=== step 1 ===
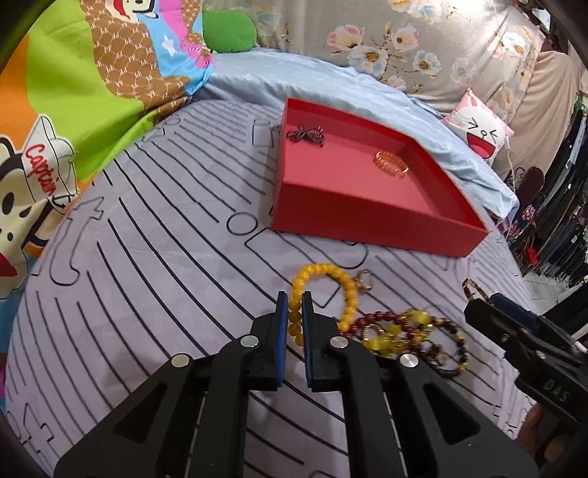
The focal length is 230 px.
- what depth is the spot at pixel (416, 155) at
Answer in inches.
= 13.1
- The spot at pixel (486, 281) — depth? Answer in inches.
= 8.5
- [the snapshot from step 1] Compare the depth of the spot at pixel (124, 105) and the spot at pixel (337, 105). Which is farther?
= spot at pixel (337, 105)
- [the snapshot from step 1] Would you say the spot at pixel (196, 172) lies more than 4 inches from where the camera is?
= yep
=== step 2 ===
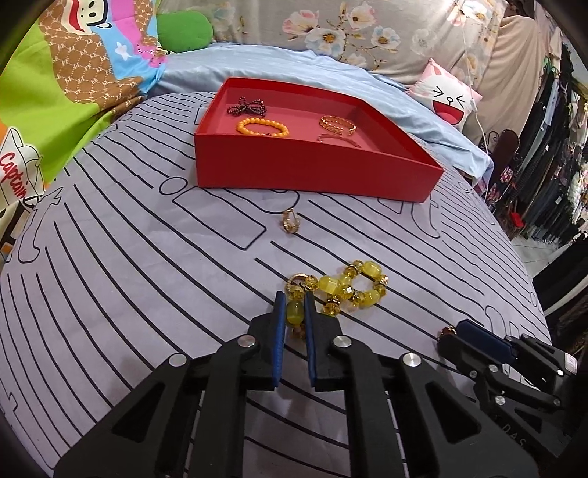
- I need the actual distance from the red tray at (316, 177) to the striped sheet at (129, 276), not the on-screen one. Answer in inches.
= 6.3
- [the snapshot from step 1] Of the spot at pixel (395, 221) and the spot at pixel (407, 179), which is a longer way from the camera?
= spot at pixel (407, 179)
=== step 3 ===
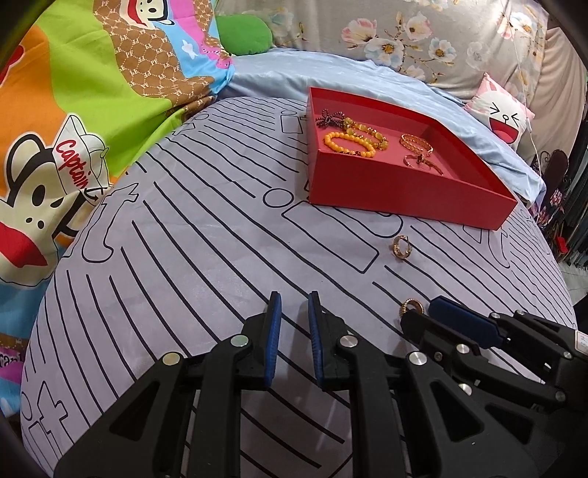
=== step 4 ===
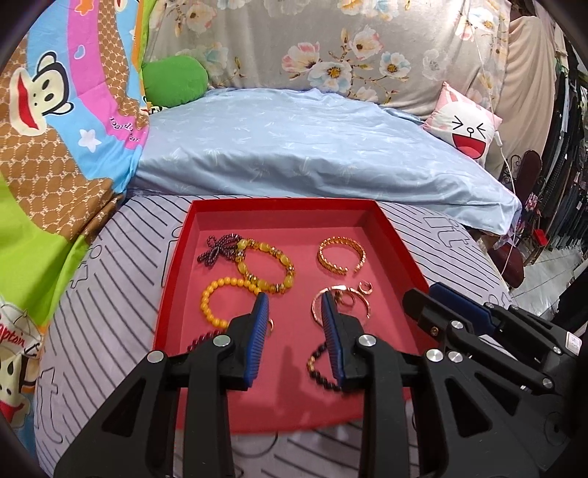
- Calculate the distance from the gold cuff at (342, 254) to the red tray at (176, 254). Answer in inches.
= 7.5
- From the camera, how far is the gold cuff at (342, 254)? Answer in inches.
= 11.0
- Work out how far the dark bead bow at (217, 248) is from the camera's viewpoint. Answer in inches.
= 9.9
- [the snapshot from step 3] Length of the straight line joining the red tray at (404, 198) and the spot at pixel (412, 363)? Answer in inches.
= 5.6
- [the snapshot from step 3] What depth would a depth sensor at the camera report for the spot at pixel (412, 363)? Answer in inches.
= 2.4
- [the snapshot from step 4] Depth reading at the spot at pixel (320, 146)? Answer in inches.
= 18.1
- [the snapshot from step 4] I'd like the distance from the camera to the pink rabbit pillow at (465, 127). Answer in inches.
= 29.4
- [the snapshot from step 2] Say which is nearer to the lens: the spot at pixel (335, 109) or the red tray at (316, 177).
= red tray at (316, 177)
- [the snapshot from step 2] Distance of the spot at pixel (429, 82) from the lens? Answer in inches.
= 33.2
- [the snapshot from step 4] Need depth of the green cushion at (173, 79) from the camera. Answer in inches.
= 26.6
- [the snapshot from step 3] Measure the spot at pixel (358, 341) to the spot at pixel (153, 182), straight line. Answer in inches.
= 8.4
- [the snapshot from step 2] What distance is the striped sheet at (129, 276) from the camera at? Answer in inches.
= 4.5
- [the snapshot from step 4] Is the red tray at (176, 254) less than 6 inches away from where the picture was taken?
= nope
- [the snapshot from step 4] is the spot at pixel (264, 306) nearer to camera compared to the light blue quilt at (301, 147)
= yep
